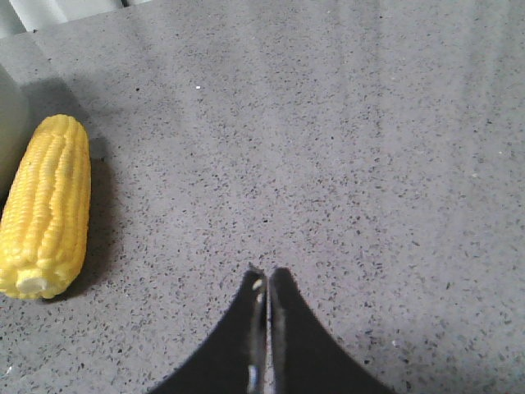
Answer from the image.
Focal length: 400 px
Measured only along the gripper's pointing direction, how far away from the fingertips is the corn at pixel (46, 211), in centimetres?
Ignoring sideways offset, the corn at pixel (46, 211) is ahead of the fingertips along the gripper's axis by 12.2 centimetres.

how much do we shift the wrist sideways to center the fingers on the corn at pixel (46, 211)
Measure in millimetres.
Lining my fingers up with the corn at pixel (46, 211) takes a sideways move of 128 millimetres to the left.

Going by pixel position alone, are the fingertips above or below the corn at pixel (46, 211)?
In the photo, the fingertips are below the corn at pixel (46, 211).

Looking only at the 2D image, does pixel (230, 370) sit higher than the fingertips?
No.

